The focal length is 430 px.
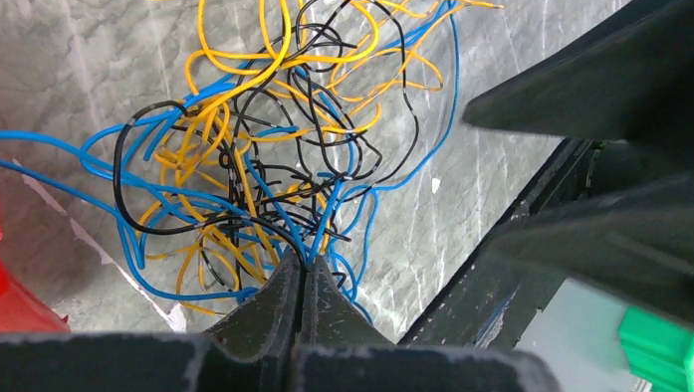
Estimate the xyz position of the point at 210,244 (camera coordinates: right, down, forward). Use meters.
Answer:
(-0.061, 0.022, 0.188)

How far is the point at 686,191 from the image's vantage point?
12.5cm

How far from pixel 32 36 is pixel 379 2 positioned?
16.1 cm

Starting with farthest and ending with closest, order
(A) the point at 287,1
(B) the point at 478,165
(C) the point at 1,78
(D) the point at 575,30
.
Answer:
1. (D) the point at 575,30
2. (B) the point at 478,165
3. (A) the point at 287,1
4. (C) the point at 1,78

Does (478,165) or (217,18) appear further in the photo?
(478,165)

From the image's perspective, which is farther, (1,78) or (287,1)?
(287,1)

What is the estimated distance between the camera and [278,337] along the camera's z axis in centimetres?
7.6

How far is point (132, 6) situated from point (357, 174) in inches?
5.24

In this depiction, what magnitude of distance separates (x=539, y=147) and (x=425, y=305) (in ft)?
0.56

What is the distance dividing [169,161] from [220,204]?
0.03m

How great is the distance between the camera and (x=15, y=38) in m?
0.14

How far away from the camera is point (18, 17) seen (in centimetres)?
13.6

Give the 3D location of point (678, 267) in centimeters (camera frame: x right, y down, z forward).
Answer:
(10.3, 2.2, 13.7)

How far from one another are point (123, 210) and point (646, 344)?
24.72 inches

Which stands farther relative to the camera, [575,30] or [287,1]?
[575,30]

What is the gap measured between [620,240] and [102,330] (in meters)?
0.19

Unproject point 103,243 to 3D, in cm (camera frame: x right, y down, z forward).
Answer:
(-9.5, 1.8, 16.1)

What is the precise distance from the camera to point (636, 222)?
0.423 ft

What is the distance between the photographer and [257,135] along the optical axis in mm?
197

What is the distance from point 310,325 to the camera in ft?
0.27

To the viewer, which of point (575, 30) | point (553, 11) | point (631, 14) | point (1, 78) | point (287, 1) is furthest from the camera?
point (575, 30)

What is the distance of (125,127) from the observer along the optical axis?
0.510ft

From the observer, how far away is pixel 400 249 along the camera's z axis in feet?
0.90
